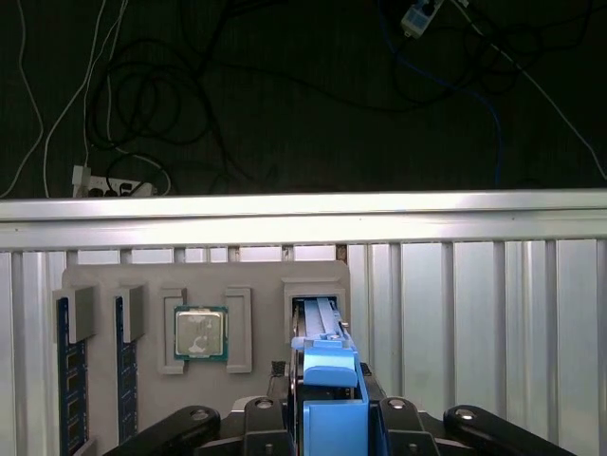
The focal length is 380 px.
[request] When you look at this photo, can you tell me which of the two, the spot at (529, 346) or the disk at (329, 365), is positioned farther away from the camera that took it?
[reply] spot at (529, 346)
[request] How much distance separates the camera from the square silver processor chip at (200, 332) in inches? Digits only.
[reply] 10.1
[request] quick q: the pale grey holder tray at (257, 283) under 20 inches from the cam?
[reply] Yes.
